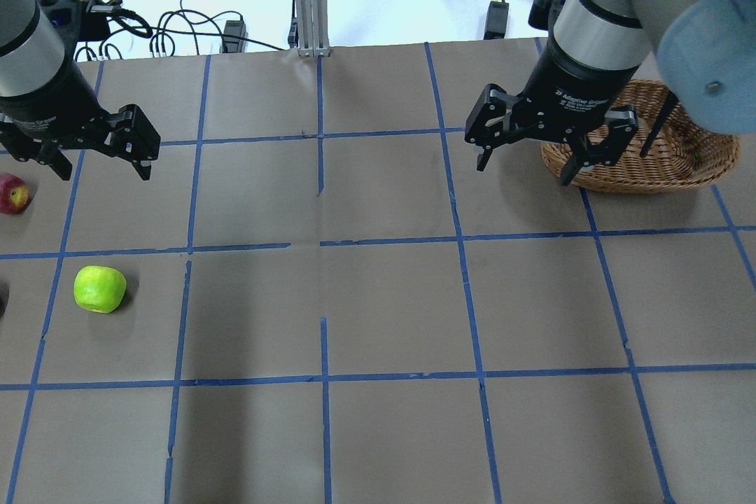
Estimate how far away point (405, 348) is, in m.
0.799
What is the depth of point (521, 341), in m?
0.795
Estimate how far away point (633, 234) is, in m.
0.862
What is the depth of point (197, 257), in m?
0.889
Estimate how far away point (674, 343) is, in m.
0.778
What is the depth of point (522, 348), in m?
0.792
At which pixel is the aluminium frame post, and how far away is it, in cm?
(312, 15), 97.1 cm
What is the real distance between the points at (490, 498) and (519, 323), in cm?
27.1
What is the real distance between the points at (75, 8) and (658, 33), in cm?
44.5
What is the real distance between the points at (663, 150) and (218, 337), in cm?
88.1
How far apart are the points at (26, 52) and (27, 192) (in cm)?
67.8
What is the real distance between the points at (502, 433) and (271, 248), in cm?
48.0
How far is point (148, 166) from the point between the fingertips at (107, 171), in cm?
6.0
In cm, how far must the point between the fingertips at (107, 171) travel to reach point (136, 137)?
10.5
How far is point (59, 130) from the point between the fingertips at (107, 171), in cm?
12.9
